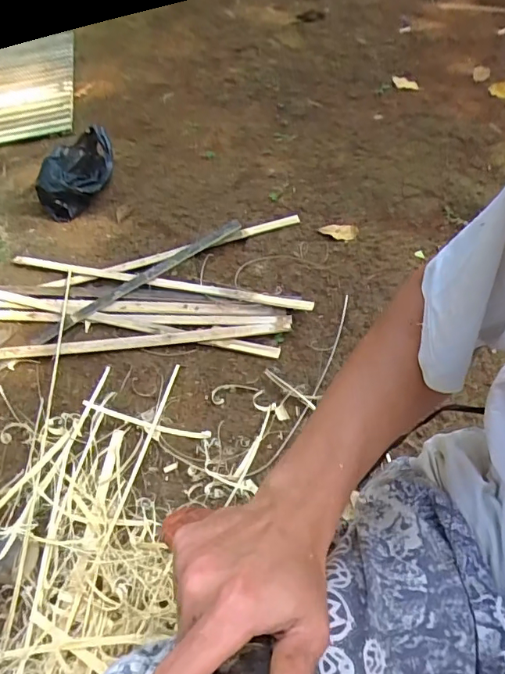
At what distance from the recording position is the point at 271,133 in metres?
1.457

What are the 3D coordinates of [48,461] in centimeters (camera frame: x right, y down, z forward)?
(-33.2, 20.3, 79.4)

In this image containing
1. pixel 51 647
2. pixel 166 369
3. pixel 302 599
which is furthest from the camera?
pixel 166 369

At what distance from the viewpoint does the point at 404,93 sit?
147.6cm

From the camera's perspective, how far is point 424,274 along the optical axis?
14.84 inches

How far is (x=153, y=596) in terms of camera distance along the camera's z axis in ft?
2.155

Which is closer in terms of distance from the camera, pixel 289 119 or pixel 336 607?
pixel 336 607

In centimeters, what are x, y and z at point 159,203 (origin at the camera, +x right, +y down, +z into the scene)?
(-23.8, -34.2, 125.5)

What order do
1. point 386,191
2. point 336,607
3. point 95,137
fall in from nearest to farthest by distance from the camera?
1. point 336,607
2. point 386,191
3. point 95,137

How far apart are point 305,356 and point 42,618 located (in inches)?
22.50

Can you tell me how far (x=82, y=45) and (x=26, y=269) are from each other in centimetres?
140.2

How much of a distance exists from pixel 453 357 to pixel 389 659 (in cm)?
19.8

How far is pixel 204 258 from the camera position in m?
1.089

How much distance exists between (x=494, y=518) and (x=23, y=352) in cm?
87.0

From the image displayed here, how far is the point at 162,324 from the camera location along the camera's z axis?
0.976m

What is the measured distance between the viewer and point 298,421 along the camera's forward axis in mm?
830

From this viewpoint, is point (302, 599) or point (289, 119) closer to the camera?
point (302, 599)

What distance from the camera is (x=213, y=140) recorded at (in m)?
1.456

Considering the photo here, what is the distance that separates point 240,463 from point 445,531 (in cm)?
43.0

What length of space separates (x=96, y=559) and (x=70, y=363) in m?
0.388

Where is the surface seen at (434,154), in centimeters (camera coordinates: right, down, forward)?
(45.2, -45.4, 121.5)

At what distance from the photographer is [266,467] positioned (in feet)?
2.579
